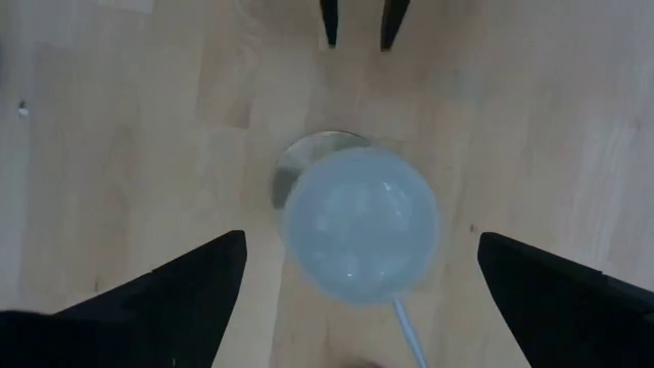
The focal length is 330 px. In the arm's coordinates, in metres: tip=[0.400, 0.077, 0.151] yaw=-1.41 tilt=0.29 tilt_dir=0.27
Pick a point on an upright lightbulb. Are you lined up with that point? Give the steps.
Upright lightbulb: pixel (360, 225)
Going straight down, the gripper lands at: (358, 234)
Gap right in the image: about 0.000 m
Gap up in the image: about 0.003 m
Image right, in the arm's axes = (cos(yaw), sin(yaw)) = (cos(-1.41), sin(-1.41)) = (0.160, -0.987)
Image up, in the arm's axes = (-sin(yaw), cos(yaw)) = (0.987, 0.160)
Move = gap right * image right + gap up * image up = 0.000 * (0.160, -0.987) + 0.003 * (0.987, 0.160) = (0.003, 0.000) m
New position = tip + move = (0.400, 0.077) + (0.003, 0.000) = (0.403, 0.077) m
Length of the move = sqrt(0.003^2 + 0.000^2) = 0.003 m
Lined up (within 0.02 m)? 0.003 < 0.02, so yes
